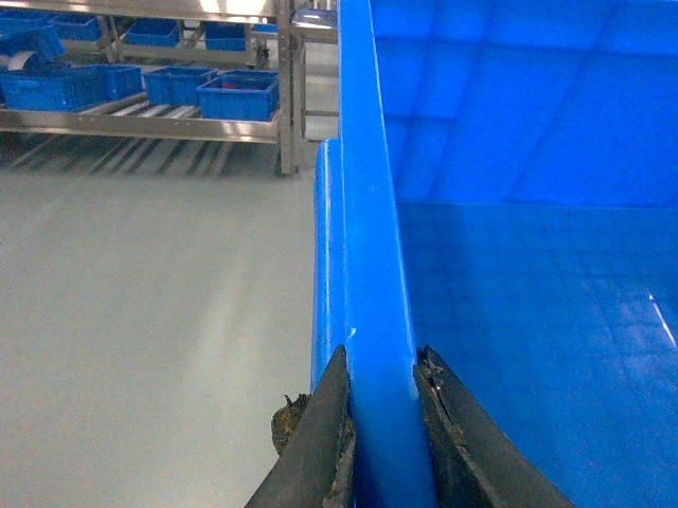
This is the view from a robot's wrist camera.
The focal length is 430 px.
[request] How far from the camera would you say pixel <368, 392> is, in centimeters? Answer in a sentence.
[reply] The distance from the camera to pixel <368, 392> is 8.5 cm.
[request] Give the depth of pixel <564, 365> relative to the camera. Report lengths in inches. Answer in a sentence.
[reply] The camera sees pixel <564, 365> at a depth of 10.5 in.
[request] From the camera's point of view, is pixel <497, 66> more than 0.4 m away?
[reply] no
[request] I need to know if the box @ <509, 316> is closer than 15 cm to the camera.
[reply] no
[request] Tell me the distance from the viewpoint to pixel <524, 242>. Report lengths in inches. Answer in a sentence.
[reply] The z-distance from the camera to pixel <524, 242> is 12.5 in.
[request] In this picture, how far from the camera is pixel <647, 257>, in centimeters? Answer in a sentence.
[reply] The z-distance from the camera to pixel <647, 257> is 32.2 cm.
